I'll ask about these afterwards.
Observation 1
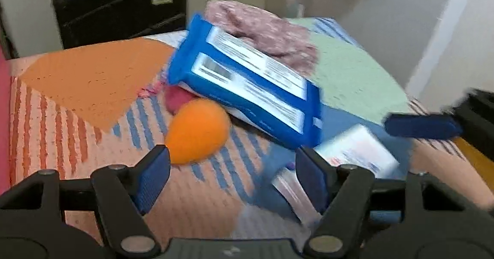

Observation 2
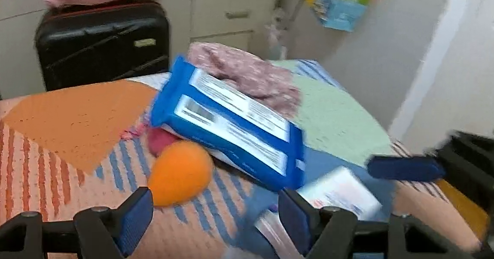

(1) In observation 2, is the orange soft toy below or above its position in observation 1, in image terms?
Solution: Below
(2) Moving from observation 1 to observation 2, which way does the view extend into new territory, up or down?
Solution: Up
